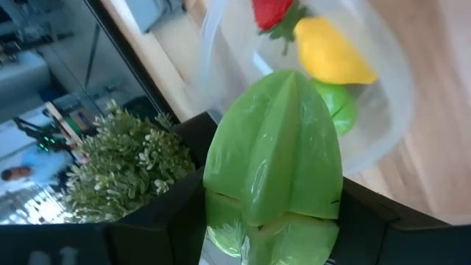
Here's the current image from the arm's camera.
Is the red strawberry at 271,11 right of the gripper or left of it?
right
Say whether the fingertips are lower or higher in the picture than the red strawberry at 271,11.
lower
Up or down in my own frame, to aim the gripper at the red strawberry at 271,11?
up
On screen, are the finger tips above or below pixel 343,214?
above
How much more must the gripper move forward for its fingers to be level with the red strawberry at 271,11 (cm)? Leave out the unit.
9.1
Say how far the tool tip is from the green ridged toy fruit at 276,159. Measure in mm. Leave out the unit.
36
